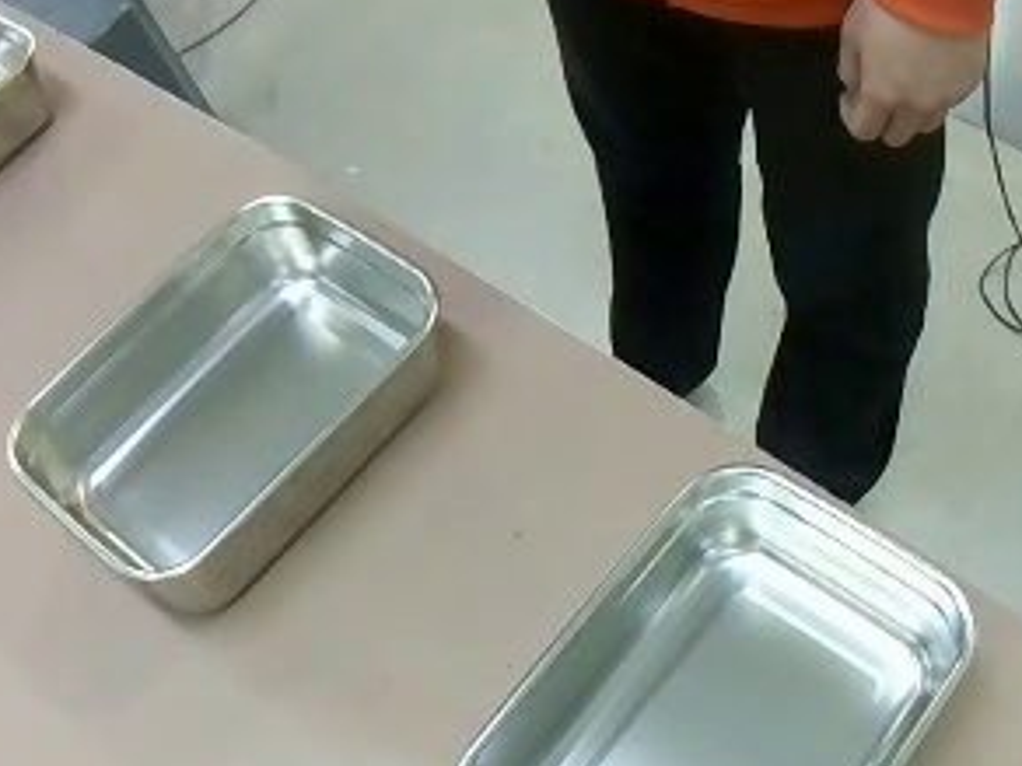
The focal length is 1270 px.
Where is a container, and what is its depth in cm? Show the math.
Pixel: (236, 396)
Edges: (87, 545), (384, 248)
Span in pixels = √((384 - 87)² + (545 - 248)²) = 420 px
Real span ≈ 19.3 cm
Distance = focal length × real span / span in pixels = 1270 × 19.3 / 420 = 58.4 cm
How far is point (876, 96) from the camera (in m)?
0.743
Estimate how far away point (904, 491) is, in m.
1.548
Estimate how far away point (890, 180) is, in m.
0.958
